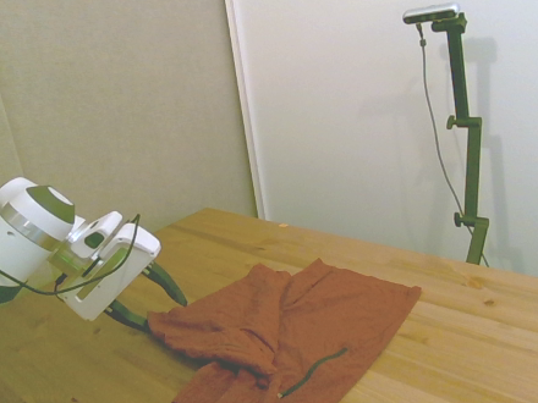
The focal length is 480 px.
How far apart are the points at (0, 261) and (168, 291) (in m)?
0.265
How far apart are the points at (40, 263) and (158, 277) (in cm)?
18.7
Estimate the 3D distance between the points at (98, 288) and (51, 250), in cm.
14.0
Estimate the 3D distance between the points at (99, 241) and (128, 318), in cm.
16.7
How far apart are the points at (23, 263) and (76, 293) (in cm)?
17.5
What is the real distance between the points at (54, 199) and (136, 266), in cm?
18.0
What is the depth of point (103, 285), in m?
0.816
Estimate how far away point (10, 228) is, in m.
0.668
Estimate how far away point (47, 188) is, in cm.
71.0
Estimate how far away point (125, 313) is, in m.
0.841
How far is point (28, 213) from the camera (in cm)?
67.6
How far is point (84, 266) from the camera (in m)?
0.789
